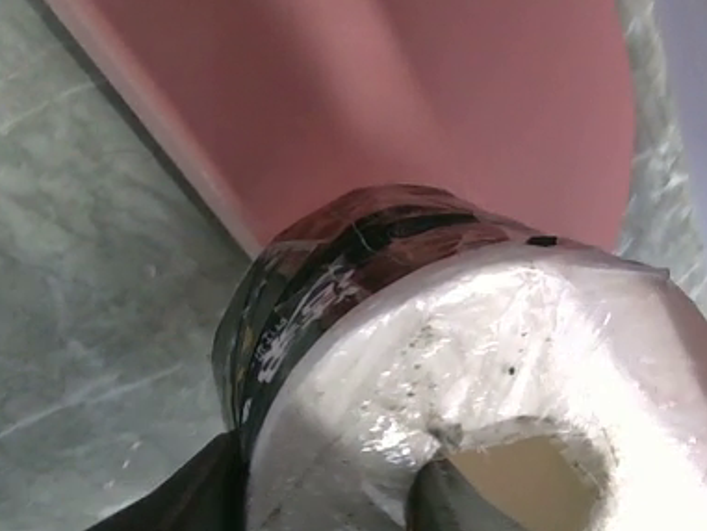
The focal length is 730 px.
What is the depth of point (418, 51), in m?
0.234
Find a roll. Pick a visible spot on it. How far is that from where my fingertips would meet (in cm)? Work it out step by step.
Where the fingertips would meet: pixel (330, 455), depth ≈ 14.9 cm
Roll: pixel (409, 331), depth ≈ 12.4 cm
Forward = object depth − fingertip depth = 12.4 − 14.9 = -2.5 cm
Right of the fingertips ≈ 1.4 cm
Down from the fingertips ≈ -2.4 cm
Straight-line distance = √(forward² + right² + down²) = √((-2.5)² + 1.4² + (-2.4)²) = 3.7 cm
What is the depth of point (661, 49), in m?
0.366
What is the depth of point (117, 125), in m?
0.211
